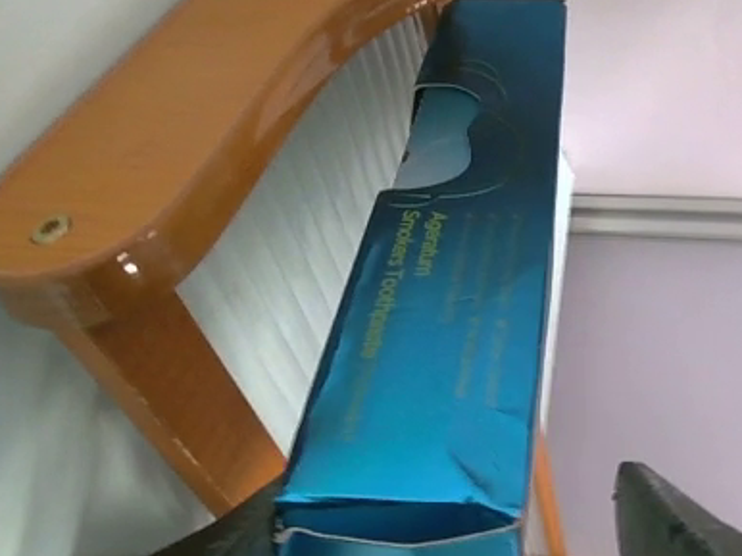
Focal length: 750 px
<question>Where is the blue carton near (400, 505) left-right relative to the gripper fingers, and how far, in centimeters? Format: JSON Count right as positive.</question>
<answer>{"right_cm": -0.9}</answer>
